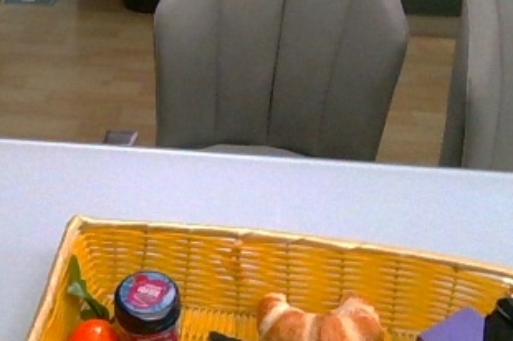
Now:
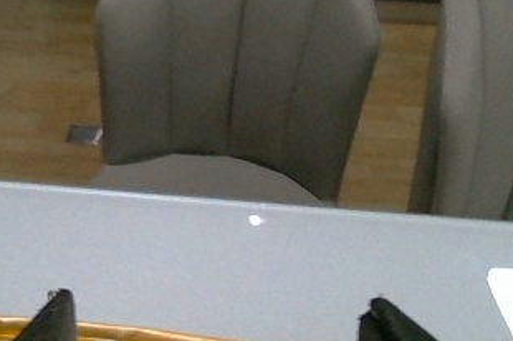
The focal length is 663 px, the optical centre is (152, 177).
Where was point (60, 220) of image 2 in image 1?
[155, 175]
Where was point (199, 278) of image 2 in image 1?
[277, 216]
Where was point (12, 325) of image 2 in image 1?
[155, 228]
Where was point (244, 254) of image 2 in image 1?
[311, 198]
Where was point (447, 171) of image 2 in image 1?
[470, 146]
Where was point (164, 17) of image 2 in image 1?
[217, 18]
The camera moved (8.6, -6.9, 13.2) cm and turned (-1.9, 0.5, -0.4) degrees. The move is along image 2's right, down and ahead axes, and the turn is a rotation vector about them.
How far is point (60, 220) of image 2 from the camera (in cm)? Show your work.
In image 1: (155, 175)
Lens distortion: small
Without the rotation = (155, 175) rotated by (1.9, -0.5, 0.4) degrees = (149, 153)
Parallax in x = 149 - 60 = 89 px
Pixels from centre = 149 - 152 = -3 px
Depth = (focal length × move right - pixels from centre × move ahead) / parallax = (663 × 8.6 - (-3) × 13.2) / 89 = (5701.8 - (-39.6)) / 89 = 5741.4 / 89 = 64.5 cm
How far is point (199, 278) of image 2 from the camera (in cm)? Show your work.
In image 1: (277, 216)
Lens distortion: small
Without the rotation = (277, 216) rotated by (1.9, -0.5, 0.4) degrees = (271, 195)
Parallax in y = 195 - 278 = -83 px
Pixels from centre = 195 - 177 = 18 px
Depth = (focal length × move down - pixels from centre × move ahead) / parallax = (663 × (-6.9) - 18 × 13.2) / (-83) = (-4574.7 - 237.6) / (-83) = -4812.3 / (-83) = 58.0 cm
